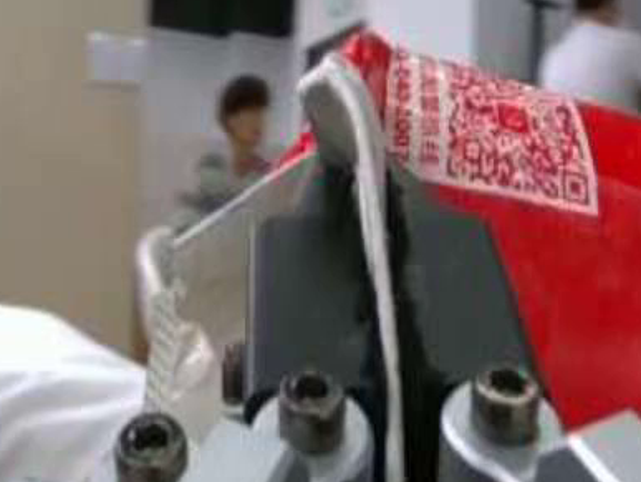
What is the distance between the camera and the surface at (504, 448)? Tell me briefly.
It's 0.088 m away.
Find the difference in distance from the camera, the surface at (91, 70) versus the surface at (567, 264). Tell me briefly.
Something like 3.855 m.
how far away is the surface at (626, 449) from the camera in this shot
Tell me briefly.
Approximately 0.077 m.
